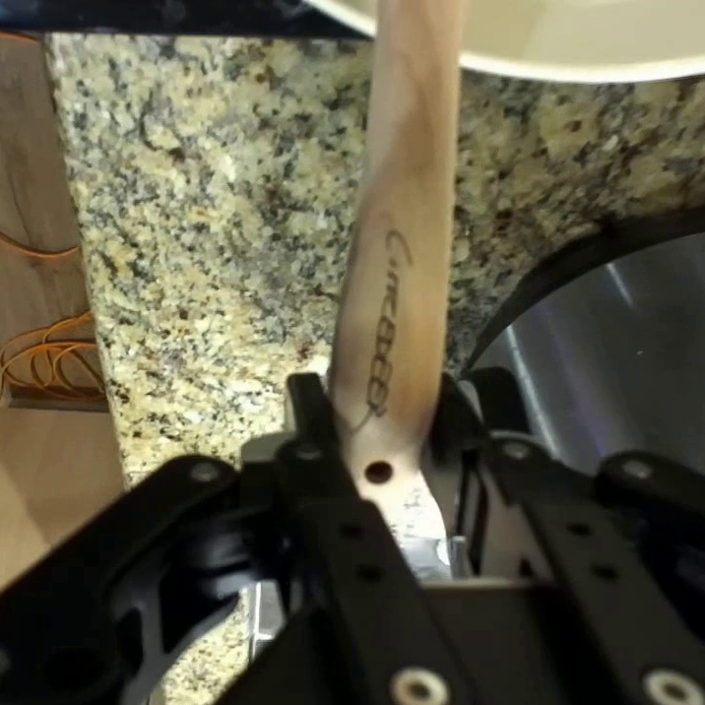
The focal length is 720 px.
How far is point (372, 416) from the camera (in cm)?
14.9
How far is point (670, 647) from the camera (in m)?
0.074
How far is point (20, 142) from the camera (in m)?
1.318
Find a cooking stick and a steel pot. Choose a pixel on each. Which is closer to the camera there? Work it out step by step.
Cooking stick: pixel (399, 287), depth: about 14.6 cm
Steel pot: pixel (684, 346), depth: about 27.2 cm
Compare the depths: 14.6 < 27.2
Closer: cooking stick
